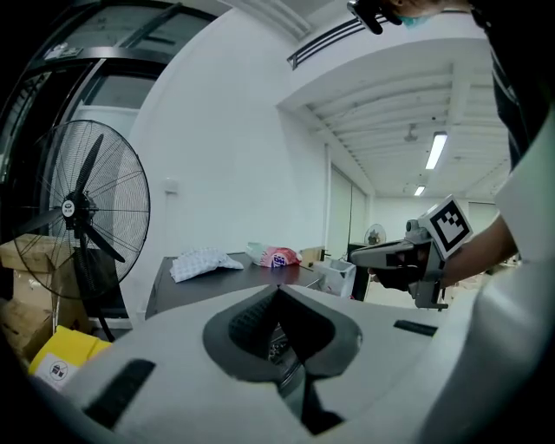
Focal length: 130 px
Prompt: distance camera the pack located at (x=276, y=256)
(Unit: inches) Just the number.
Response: 22.3

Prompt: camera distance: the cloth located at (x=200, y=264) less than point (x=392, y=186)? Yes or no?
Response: yes

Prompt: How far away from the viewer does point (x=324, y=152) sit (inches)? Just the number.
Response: 78.0

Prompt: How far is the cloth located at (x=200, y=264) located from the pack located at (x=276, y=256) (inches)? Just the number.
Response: 12.1

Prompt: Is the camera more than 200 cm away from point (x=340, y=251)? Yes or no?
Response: yes

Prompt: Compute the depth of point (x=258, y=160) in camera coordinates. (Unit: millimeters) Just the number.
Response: 1146

